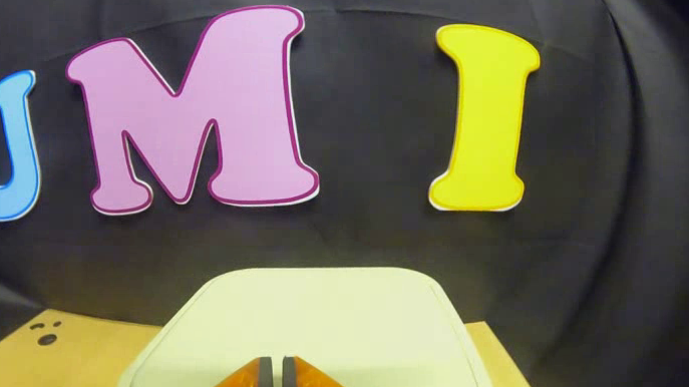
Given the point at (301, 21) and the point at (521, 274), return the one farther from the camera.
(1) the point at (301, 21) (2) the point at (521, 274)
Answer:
(2) the point at (521, 274)
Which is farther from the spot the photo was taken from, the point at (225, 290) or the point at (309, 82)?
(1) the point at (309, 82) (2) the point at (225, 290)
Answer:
(1) the point at (309, 82)
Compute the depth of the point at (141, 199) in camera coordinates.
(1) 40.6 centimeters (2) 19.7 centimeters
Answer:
(1) 40.6 centimeters
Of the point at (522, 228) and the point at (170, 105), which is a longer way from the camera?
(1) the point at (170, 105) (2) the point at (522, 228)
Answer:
(2) the point at (522, 228)
